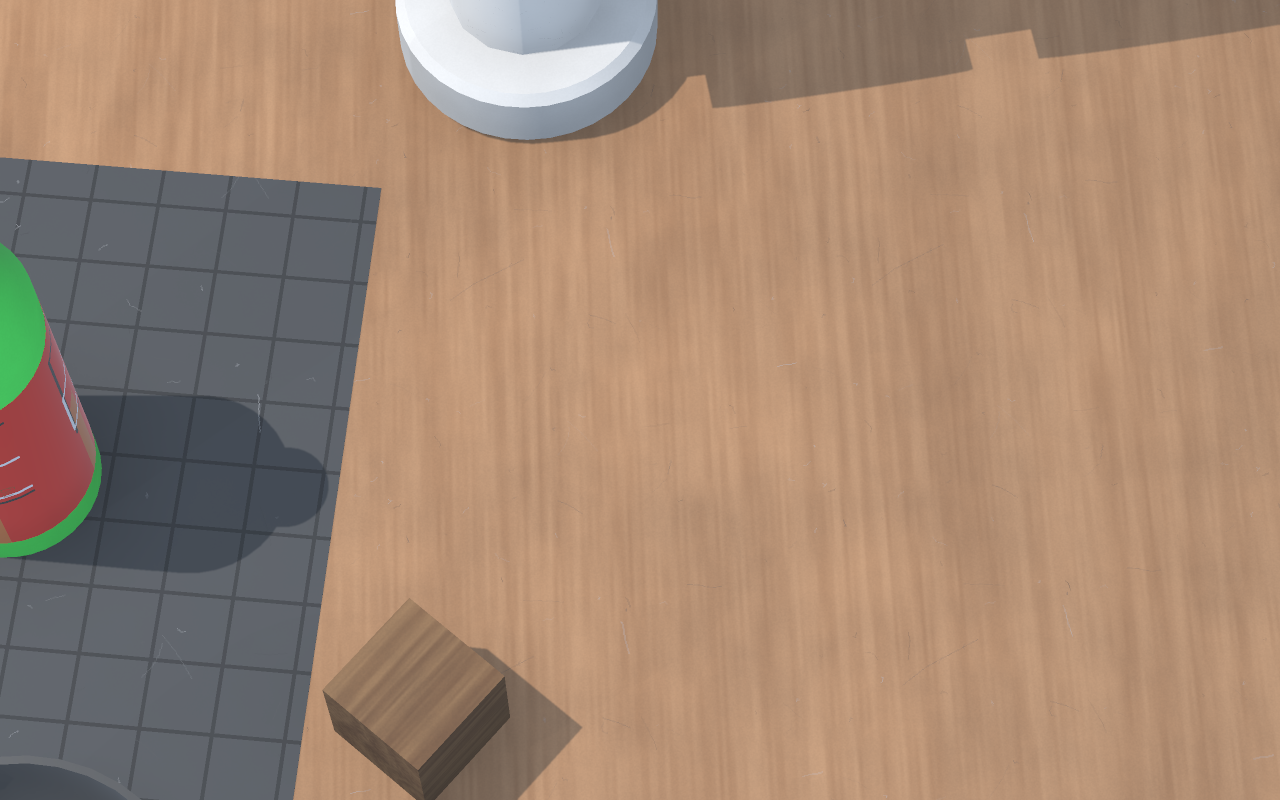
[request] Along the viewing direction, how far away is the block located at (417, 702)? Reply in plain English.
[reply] The camera is 3.8 ft from the block located at (417, 702).
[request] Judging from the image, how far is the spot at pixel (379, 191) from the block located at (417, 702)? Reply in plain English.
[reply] Estimated: 0.8 ft.
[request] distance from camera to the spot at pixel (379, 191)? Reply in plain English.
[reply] I'd say 4.3 ft.
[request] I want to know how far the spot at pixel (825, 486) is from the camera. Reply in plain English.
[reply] 4.1 ft or so.
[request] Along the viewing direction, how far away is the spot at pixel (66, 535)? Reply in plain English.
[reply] Roughly 4.1 ft from the viewpoint.
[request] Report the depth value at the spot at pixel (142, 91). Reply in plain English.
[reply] About 4.4 ft.
